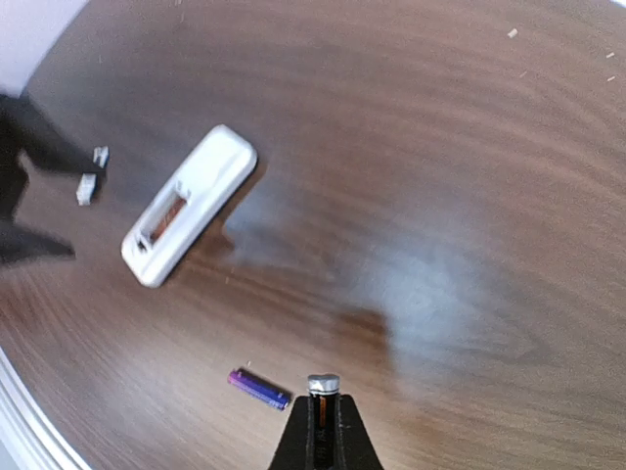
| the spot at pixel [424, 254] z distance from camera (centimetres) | 20.6 |
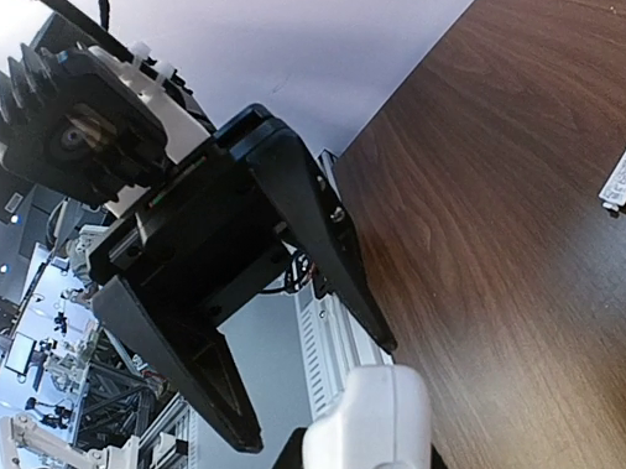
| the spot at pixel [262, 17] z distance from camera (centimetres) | 58.5 |
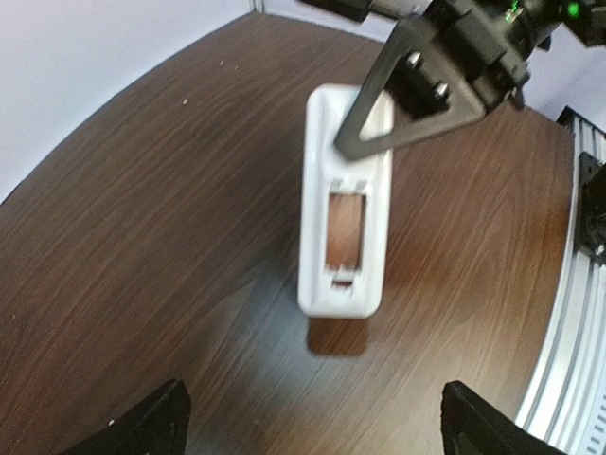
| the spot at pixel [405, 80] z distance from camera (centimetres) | 15.1 |
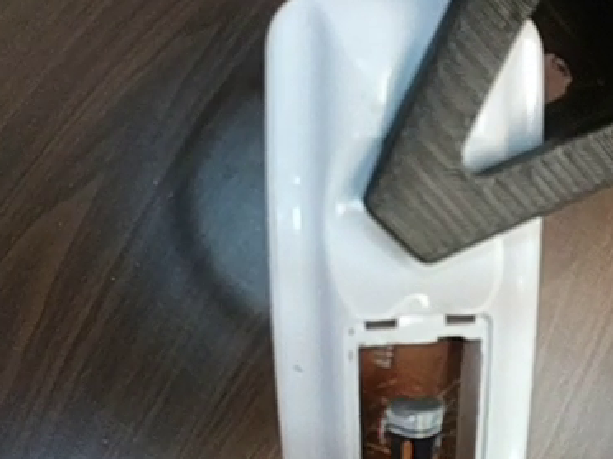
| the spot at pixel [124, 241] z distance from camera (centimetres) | 21.5 |
